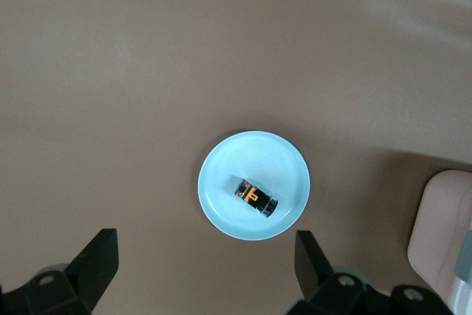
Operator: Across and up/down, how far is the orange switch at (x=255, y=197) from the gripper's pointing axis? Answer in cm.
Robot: It's 5.9 centimetres right and 6.8 centimetres down in the gripper's frame.
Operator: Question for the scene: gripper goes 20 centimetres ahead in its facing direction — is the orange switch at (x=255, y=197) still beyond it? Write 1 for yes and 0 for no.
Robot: 1
